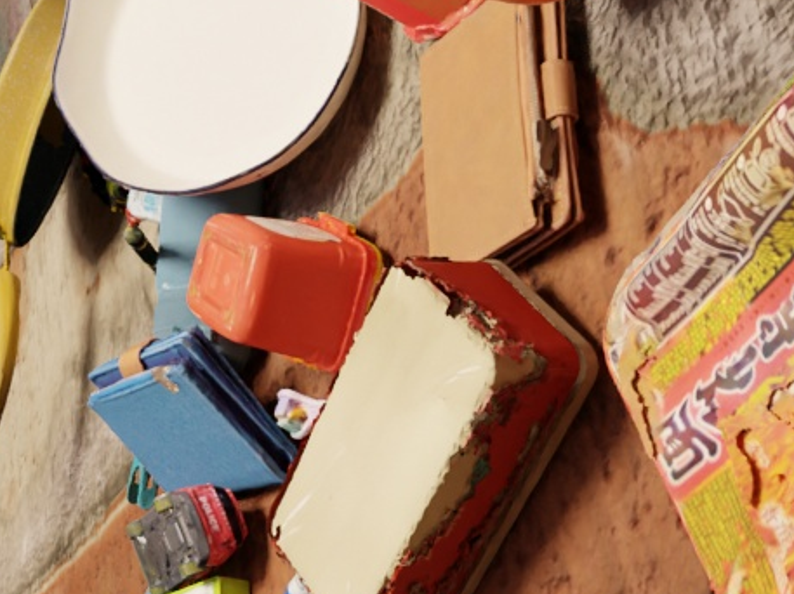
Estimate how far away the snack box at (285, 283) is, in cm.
86.2
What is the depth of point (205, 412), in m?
0.91
